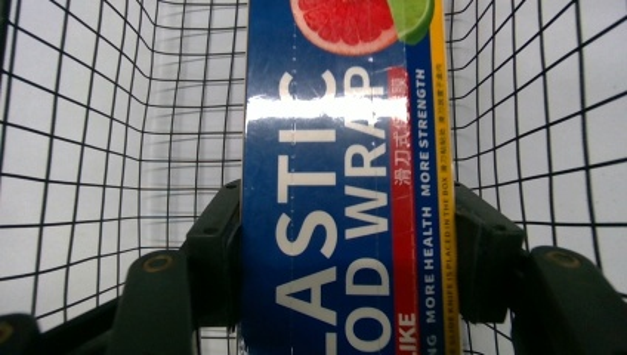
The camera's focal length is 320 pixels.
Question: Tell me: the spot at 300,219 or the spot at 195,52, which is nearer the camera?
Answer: spot at 300,219

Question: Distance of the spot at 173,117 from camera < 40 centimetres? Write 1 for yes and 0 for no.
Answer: 1

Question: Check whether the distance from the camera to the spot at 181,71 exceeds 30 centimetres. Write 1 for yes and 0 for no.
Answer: 0

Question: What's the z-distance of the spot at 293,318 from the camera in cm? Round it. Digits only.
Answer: 6

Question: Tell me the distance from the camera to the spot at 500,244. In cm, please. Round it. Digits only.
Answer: 6

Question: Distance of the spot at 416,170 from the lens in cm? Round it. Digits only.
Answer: 6

